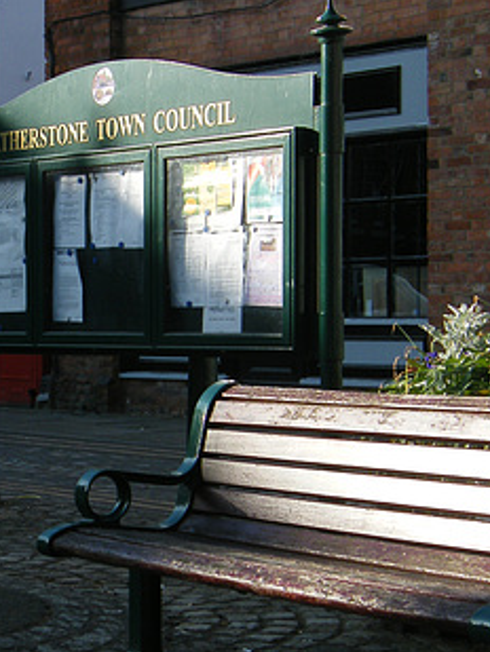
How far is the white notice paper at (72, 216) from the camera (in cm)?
771.9
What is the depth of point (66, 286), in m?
7.746
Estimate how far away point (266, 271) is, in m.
6.520
